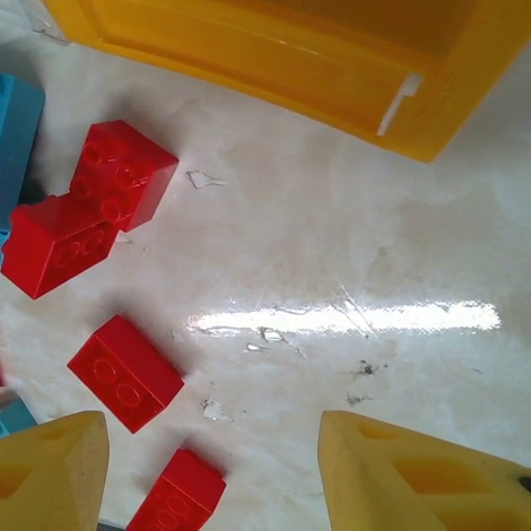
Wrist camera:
The breadth of the red brick at 125,371 is about 4.7 cm.
The estimated depth of the red brick at 125,371 from the camera is 20.6 cm.
